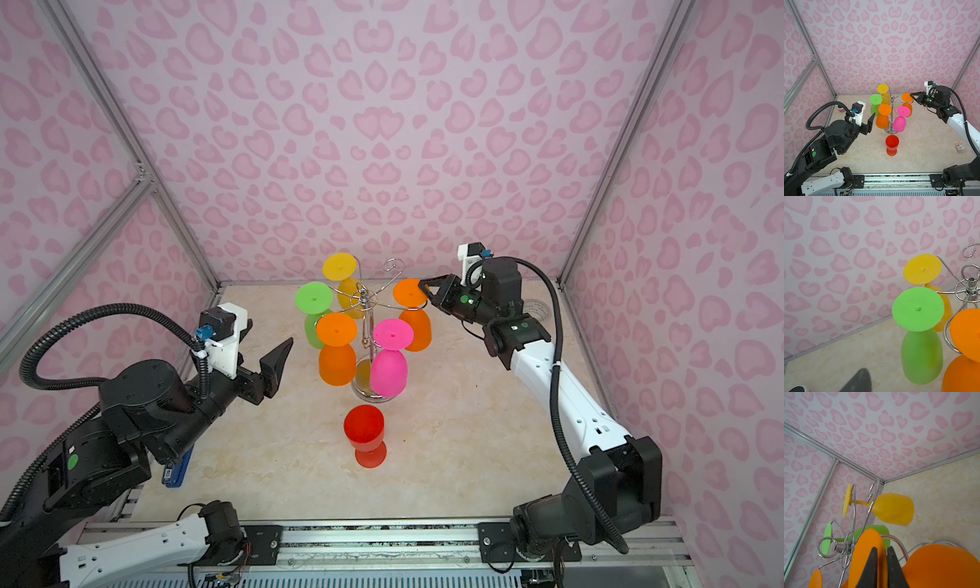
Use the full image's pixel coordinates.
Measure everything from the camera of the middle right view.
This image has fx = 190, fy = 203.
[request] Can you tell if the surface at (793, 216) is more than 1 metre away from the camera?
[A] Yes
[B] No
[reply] [B] No
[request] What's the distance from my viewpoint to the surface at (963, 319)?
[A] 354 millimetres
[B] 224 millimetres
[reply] [B] 224 millimetres
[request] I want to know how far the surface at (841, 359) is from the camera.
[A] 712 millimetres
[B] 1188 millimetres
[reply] [A] 712 millimetres
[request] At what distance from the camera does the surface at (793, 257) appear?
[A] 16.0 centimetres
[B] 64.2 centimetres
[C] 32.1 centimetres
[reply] [B] 64.2 centimetres
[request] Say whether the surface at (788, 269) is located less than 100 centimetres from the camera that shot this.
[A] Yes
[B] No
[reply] [A] Yes
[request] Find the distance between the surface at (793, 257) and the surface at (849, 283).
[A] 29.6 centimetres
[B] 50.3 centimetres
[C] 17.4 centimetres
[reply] [C] 17.4 centimetres
